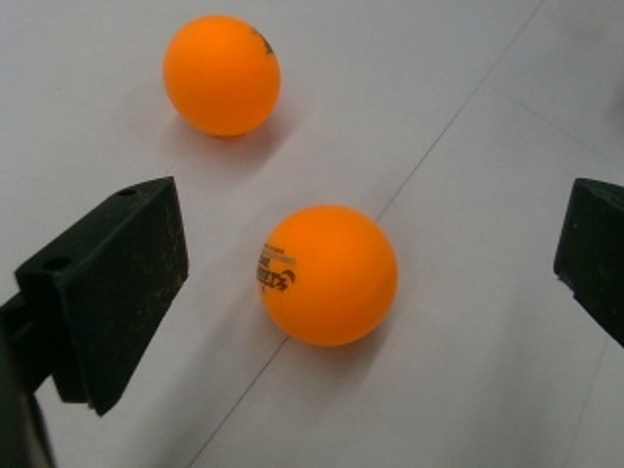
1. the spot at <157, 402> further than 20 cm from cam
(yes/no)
No.
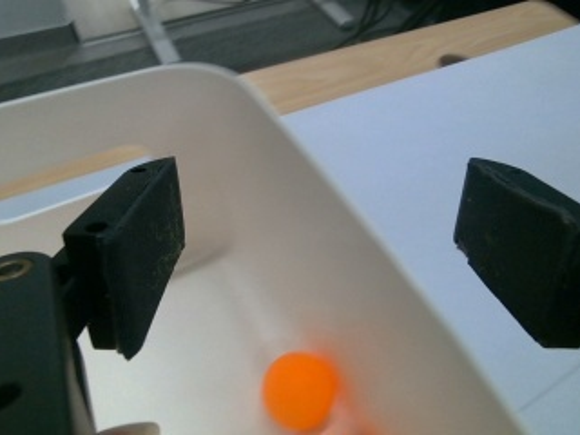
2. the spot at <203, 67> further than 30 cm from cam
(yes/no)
No.
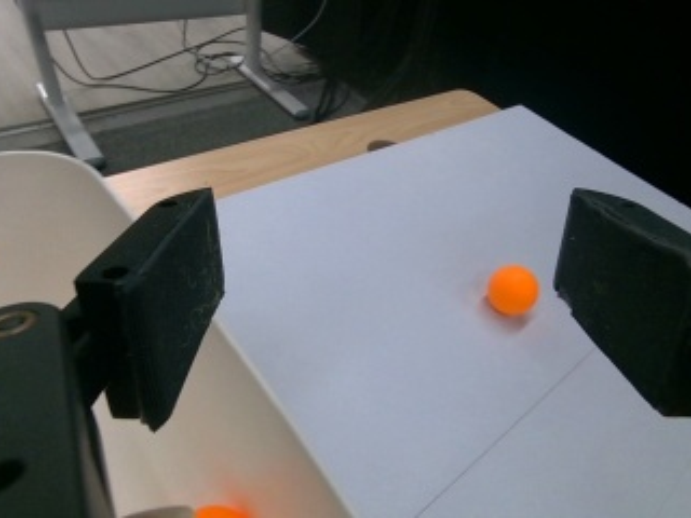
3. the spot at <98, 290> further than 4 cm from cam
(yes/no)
Yes.
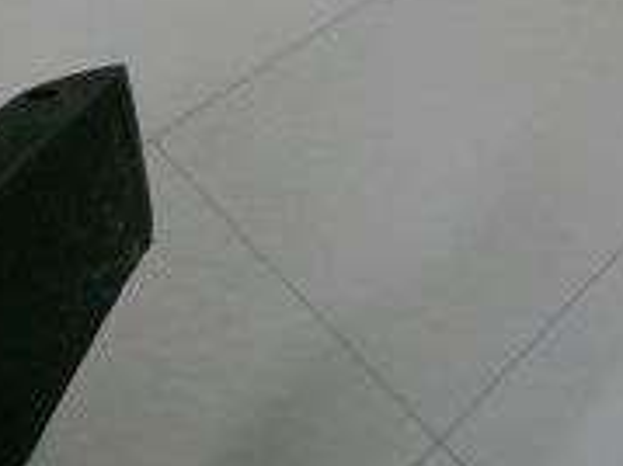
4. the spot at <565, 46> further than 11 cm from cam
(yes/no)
Yes.
